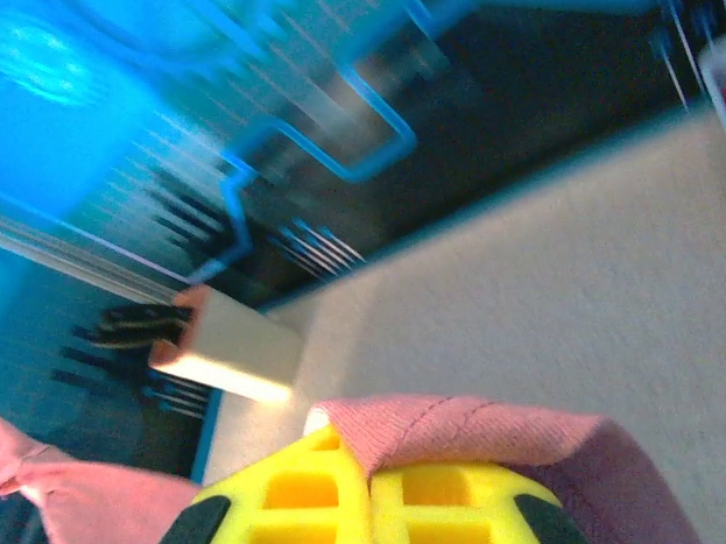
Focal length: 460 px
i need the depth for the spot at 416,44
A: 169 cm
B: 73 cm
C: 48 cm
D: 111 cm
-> C
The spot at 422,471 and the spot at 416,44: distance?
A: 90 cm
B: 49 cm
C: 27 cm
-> B
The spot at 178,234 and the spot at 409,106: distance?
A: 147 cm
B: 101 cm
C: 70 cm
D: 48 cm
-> D
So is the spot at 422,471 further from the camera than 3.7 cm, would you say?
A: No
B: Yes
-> B
